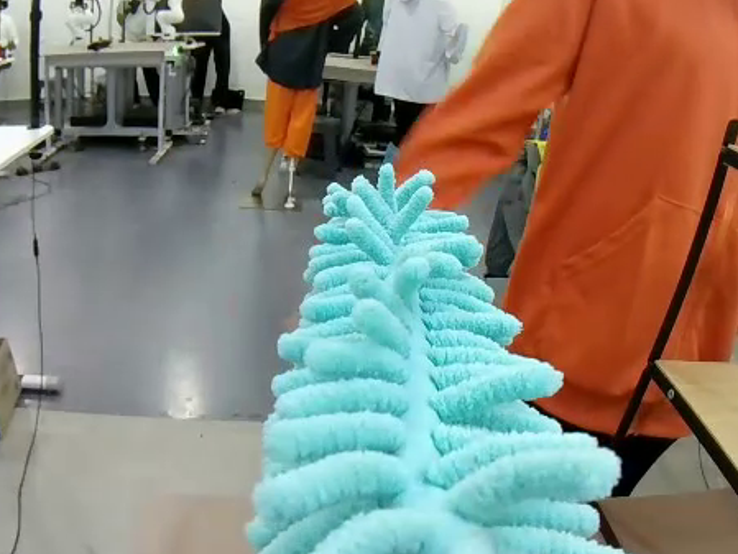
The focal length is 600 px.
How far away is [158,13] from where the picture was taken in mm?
4153

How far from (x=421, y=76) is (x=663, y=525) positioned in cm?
282.4

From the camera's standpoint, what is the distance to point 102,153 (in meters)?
4.299

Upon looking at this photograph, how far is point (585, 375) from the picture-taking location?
706mm

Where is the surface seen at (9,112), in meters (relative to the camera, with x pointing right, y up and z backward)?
(-3.479, 1.670, -4.928)

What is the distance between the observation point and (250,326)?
236.5cm

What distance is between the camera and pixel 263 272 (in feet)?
9.221

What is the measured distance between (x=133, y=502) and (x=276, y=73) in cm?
247.5

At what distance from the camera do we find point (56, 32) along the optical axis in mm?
5013

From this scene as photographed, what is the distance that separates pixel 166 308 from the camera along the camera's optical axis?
241.3 centimetres

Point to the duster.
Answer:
(416, 451)

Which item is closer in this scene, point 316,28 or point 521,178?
point 521,178

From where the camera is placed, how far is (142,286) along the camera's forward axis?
254.8 cm

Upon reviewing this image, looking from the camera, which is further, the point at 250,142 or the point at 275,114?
the point at 250,142

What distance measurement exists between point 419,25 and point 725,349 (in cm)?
255.0

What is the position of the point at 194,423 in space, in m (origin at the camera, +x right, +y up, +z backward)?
(-0.549, -0.454, -1.779)

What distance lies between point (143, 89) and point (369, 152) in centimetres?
212.2

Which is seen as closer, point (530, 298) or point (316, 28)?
point (530, 298)
